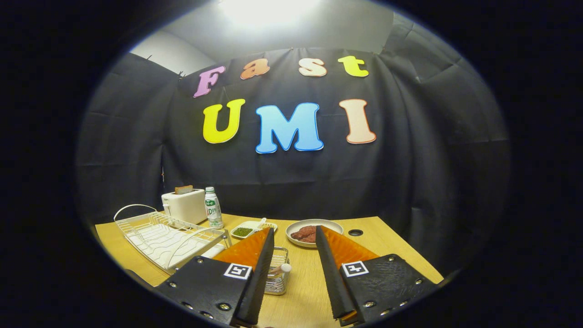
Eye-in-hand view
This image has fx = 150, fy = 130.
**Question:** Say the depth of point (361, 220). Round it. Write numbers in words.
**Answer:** fifty-eight centimetres

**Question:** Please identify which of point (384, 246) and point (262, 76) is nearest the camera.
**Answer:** point (384, 246)

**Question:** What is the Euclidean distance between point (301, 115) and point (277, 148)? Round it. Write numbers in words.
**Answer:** twenty-four centimetres

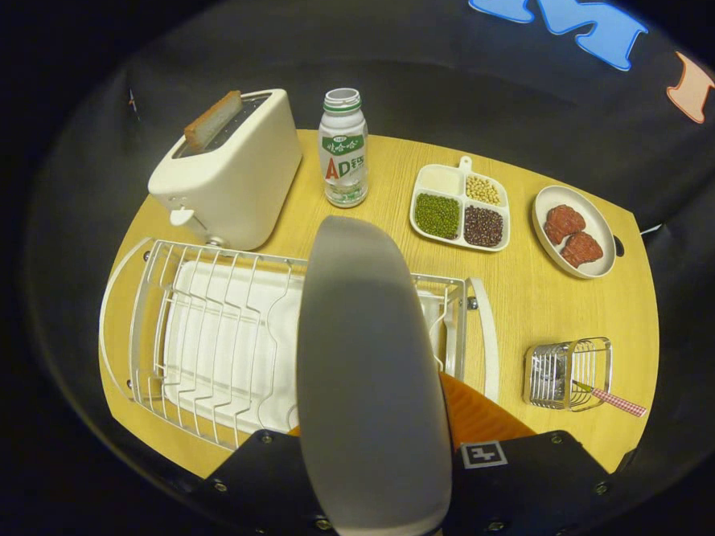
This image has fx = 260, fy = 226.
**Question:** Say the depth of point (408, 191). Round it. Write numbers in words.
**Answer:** forty centimetres

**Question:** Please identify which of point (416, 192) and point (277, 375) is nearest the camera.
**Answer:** point (277, 375)

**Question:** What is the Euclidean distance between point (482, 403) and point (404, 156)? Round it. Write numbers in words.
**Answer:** forty-five centimetres

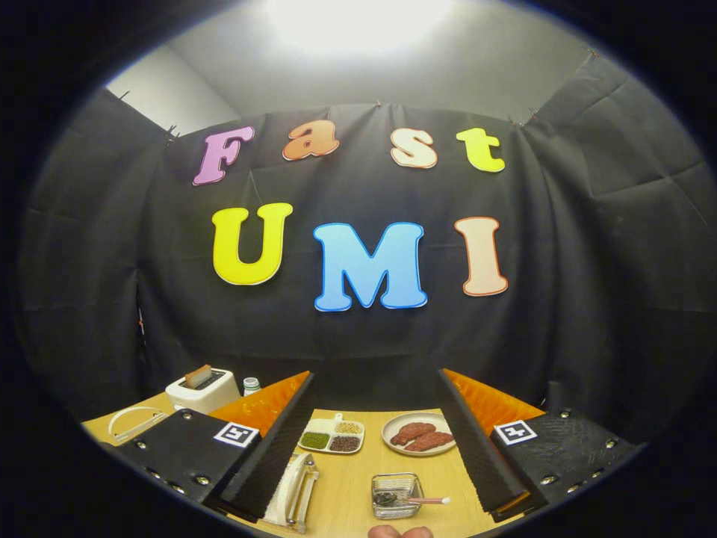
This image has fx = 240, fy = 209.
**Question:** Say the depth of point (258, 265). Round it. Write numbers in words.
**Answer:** seventy-four centimetres

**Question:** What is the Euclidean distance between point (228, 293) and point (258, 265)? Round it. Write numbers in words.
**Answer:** fifteen centimetres

